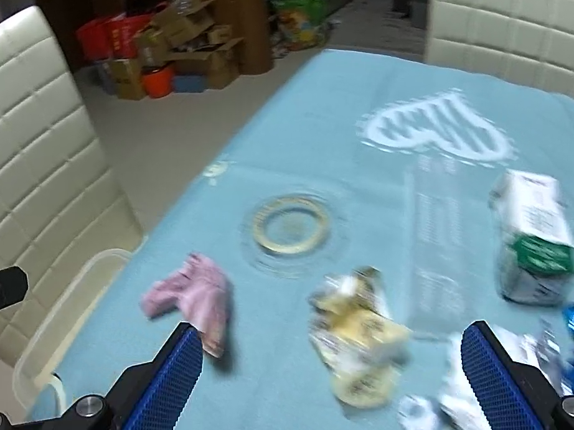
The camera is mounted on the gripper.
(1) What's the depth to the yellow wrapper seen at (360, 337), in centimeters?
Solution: roughly 21.3 centimeters
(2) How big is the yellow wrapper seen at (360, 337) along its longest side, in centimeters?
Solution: roughly 8.2 centimeters
